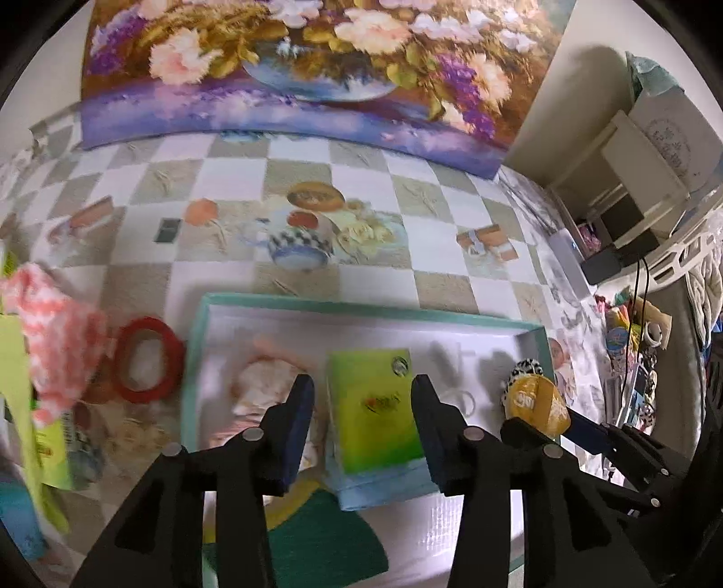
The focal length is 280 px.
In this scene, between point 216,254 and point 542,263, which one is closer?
point 216,254

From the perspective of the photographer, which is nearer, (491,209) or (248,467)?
(248,467)

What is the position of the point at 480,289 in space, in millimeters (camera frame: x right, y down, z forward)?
(121, -21, 261)

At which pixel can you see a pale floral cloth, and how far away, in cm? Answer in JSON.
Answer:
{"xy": [267, 394], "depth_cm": 14.2}

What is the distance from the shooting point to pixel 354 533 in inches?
4.68

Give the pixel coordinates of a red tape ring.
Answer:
(147, 360)

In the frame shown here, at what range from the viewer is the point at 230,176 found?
0.715 ft

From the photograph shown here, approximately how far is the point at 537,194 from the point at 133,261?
614 millimetres

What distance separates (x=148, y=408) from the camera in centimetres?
13.4

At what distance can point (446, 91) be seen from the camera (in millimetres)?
243

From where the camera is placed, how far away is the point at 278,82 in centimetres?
20.9

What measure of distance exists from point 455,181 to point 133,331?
1.230 ft

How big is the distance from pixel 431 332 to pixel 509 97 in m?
0.335

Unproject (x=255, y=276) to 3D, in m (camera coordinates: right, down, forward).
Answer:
(-0.077, -0.026, 0.193)

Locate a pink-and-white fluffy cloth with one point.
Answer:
(54, 335)

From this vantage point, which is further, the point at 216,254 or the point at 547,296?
the point at 547,296

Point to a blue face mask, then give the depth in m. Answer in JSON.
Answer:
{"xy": [380, 491], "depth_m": 0.124}

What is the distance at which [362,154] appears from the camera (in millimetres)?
281

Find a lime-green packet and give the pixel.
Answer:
(54, 454)

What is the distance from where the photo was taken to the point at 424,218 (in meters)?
0.269

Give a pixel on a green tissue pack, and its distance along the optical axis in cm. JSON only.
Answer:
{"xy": [375, 407], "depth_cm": 13.3}

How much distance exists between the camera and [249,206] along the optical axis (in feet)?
0.697

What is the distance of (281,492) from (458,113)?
0.391 meters
